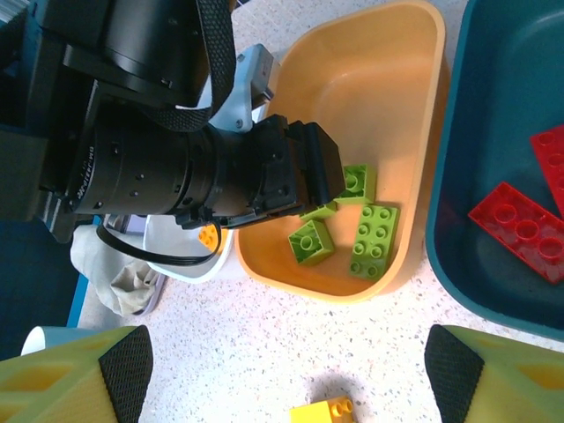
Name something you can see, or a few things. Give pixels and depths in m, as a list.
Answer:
- black arm housing [159,167]: 0.162 m

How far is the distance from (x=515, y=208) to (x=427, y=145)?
0.069 meters

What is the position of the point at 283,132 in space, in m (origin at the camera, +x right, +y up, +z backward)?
(0.000, 0.052, -0.217)

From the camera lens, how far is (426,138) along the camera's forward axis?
0.227m

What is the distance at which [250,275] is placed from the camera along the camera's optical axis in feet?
0.971

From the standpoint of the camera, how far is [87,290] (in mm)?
634

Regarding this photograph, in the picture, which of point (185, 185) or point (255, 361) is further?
point (255, 361)

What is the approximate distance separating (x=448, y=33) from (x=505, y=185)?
6.59 inches

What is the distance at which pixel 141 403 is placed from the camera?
0.289 feet

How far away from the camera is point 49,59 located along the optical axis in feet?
0.384

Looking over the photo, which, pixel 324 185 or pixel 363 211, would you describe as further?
pixel 363 211

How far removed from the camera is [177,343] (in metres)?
0.435

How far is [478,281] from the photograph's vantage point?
0.234 metres

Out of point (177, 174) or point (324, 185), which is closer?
point (177, 174)

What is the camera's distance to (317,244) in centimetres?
31.6

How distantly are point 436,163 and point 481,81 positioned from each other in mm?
86

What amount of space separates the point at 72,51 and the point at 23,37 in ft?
0.074

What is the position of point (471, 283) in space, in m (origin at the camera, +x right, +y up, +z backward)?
(0.124, -0.045, -0.226)
